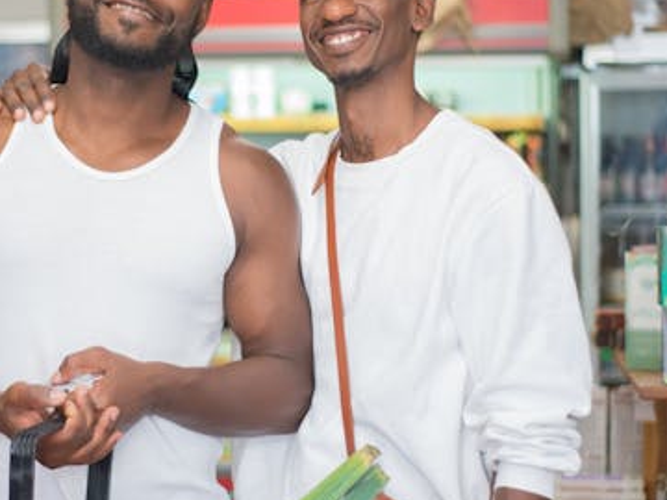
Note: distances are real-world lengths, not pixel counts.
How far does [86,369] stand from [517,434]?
1.66 ft

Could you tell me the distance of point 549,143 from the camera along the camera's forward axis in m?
6.25

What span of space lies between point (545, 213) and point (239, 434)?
454mm

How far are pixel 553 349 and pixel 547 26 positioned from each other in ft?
14.2

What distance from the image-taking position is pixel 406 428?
198 cm

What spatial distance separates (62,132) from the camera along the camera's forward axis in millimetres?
2080

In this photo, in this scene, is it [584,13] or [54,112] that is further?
[584,13]

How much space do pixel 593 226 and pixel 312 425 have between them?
175 inches

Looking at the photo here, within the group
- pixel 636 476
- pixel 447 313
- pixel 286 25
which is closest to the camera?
pixel 447 313

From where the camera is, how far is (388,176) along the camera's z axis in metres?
2.04

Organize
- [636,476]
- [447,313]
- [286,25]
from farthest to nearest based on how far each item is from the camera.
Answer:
[286,25], [636,476], [447,313]

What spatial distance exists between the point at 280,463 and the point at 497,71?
15.1 ft

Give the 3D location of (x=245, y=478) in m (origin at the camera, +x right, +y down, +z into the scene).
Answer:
(-0.11, 0.29, 2.11)

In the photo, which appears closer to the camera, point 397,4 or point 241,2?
point 397,4

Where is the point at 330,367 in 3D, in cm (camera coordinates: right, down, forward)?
(0, 14, 203)

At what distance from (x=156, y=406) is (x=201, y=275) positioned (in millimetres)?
181

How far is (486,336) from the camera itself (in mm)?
1953

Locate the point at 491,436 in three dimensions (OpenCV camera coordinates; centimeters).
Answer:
(18, 22, 194)

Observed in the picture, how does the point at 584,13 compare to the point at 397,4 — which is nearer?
the point at 397,4

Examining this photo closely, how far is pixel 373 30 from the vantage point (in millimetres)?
2050

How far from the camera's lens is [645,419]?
4.16 meters

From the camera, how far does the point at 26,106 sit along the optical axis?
2.10 meters

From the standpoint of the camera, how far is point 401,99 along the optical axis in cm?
208
